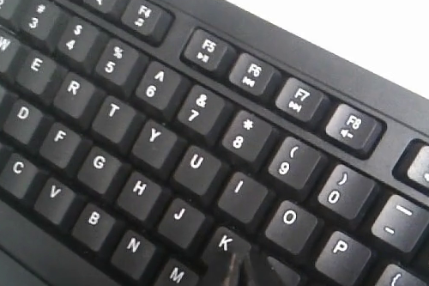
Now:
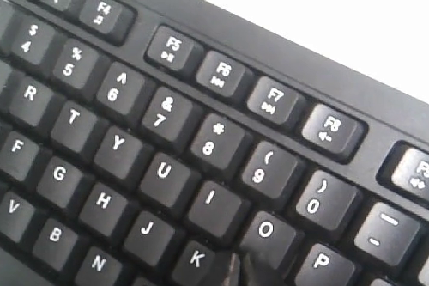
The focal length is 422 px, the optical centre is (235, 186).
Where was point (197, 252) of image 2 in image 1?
[225, 237]
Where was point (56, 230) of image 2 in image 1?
[94, 214]
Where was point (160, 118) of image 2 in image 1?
[194, 113]
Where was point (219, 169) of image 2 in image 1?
[247, 161]
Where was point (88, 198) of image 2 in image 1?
[125, 186]
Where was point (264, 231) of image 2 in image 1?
[288, 219]
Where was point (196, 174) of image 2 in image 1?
[226, 166]
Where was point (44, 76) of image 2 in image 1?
[86, 73]
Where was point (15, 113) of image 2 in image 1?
[59, 106]
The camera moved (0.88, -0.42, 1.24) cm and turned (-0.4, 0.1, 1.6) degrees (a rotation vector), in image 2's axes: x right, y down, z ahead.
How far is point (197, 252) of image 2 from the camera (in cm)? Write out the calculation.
Same point in image 1: (225, 237)
Lens distortion: small
With the camera's turn undone = (225, 237) rotated by (0.4, -0.1, -1.6) degrees = (226, 234)
Parallax in x = 226 − 197 = 29 px
Pixels from centre = 226 − 235 = -9 px
Depth = (focal length × move right − pixels from centre × move ahead) ÷ parallax = (422 × 0.88 − (-9) × 1.24) ÷ 29 = (371.36 − (-11.16)) ÷ 29 = 382.52 ÷ 29 = 13.2 cm
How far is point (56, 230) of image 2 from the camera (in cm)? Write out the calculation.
Same point in image 1: (94, 214)
Lens distortion: small
With the camera's turn undone = (94, 214) rotated by (0.4, -0.1, -1.6) degrees = (94, 215)
Parallax in x = 94 − 56 = 38 px
Pixels from centre = 94 − 235 = -141 px
Depth = (focal length × move right − pixels from centre × move ahead) ÷ parallax = (422 × 0.88 − (-141) × 1.24) ÷ 38 = (371.36 − (-174.84)) ÷ 38 = 546.2 ÷ 38 = 14.4 cm
